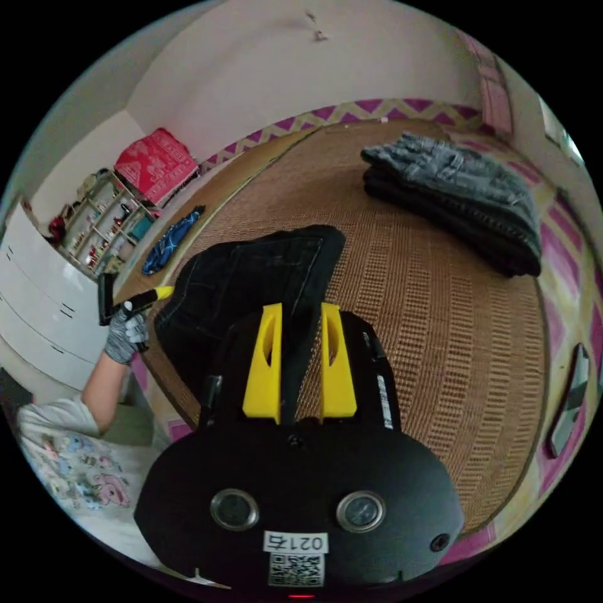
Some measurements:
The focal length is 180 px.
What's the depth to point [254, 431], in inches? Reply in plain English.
Point [254, 431] is at a depth of 1.9 inches.

